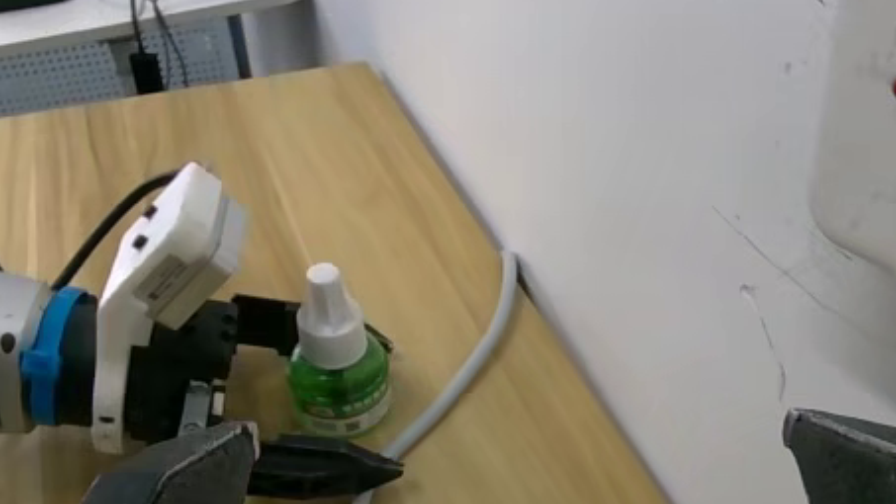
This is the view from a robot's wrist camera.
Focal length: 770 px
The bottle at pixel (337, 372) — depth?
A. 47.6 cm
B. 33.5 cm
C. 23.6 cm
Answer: B
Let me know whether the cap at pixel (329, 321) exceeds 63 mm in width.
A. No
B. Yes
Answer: A
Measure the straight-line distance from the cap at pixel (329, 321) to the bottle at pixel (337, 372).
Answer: 2.3 cm
